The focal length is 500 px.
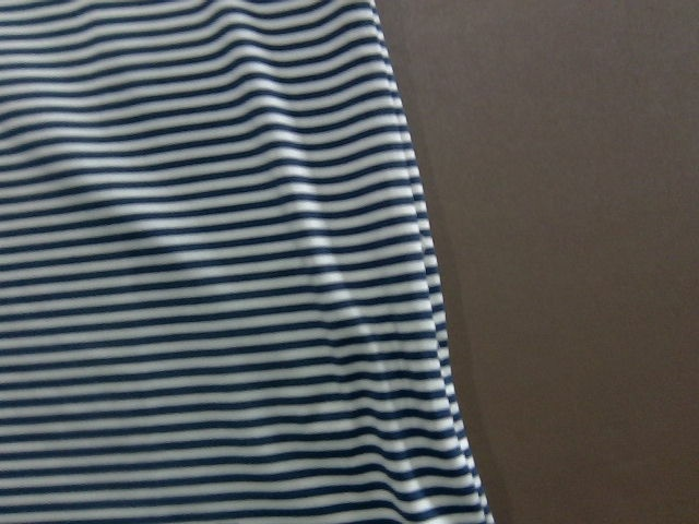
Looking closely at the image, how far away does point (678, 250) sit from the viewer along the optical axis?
6.62 inches

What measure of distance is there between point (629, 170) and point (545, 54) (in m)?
0.049

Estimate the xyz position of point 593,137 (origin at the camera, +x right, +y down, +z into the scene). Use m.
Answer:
(0.083, -0.042, 0.172)

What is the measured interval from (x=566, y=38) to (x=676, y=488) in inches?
6.09

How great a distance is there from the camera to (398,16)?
17.9 cm

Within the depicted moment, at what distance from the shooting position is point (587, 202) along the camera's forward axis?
0.171 meters

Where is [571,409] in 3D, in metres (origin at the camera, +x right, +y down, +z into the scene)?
(0.073, 0.049, 0.167)

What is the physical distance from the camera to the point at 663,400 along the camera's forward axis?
0.542ft

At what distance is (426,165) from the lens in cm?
17.5

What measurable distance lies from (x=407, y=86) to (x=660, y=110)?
0.086 meters

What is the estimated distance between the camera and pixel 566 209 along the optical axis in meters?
0.171

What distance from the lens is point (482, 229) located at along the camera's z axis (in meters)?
0.172

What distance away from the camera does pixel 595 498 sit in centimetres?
16.4

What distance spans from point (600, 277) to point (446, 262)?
0.051 metres

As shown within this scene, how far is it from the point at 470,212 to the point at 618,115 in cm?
6.0

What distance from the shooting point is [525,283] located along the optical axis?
6.71 inches

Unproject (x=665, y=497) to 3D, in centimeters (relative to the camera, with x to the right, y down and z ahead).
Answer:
(10.2, 7.7, 16.3)

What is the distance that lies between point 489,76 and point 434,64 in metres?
0.020
